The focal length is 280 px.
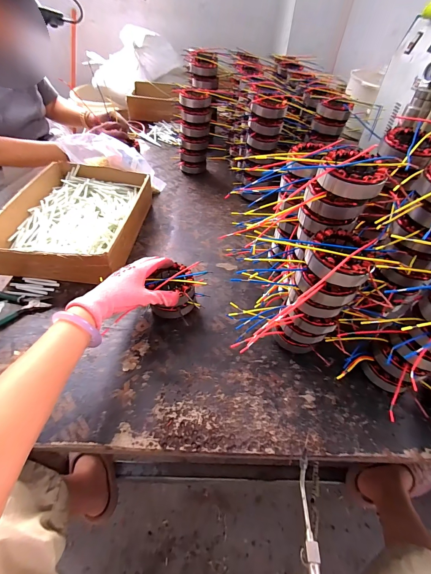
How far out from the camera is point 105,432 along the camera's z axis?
1.353 ft

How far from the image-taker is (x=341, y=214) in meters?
0.375

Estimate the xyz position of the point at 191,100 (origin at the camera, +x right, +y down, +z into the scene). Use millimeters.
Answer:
(-64, -511, 720)

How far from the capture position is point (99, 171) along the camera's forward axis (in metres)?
0.710

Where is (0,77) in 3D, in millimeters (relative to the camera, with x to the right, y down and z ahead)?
(-577, -566, 732)

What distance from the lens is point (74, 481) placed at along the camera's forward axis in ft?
2.081

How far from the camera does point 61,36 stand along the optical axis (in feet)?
4.511

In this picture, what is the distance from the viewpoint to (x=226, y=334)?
0.523 m

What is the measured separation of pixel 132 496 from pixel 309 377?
0.661m

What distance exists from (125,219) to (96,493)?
602 millimetres

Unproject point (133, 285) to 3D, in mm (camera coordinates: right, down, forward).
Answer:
(-124, -5, 431)

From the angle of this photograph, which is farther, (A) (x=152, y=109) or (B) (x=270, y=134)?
(A) (x=152, y=109)

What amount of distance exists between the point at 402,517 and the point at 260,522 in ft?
1.295

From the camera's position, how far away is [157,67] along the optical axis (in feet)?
3.954

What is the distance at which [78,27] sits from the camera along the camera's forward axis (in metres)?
1.372

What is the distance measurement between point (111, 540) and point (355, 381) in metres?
0.746

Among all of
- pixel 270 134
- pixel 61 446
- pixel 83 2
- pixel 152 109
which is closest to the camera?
pixel 61 446

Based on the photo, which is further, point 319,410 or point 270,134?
point 270,134

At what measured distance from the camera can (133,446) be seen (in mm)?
405

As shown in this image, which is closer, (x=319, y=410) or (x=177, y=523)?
(x=319, y=410)

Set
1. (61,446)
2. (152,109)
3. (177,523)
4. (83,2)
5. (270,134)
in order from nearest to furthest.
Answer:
(61,446) → (270,134) → (177,523) → (152,109) → (83,2)

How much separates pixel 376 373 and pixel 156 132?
3.428 feet

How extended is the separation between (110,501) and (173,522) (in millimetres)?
218
